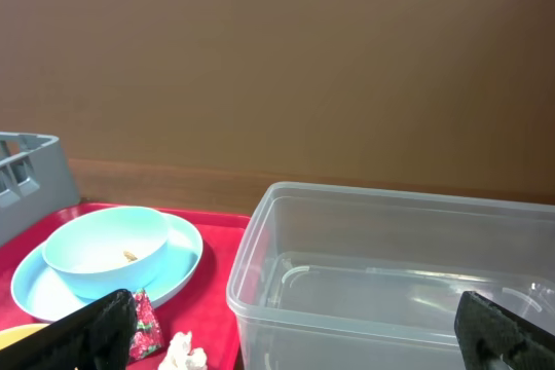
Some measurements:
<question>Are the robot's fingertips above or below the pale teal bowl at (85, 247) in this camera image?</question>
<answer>Below.</answer>
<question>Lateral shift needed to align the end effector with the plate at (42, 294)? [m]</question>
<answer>Left by 0.253 m.</answer>
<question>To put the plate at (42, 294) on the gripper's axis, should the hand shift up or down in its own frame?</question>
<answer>Down.</answer>
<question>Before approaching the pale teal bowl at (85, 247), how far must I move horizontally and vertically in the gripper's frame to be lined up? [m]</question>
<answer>Left by 0.246 m and down by 0.155 m.</answer>
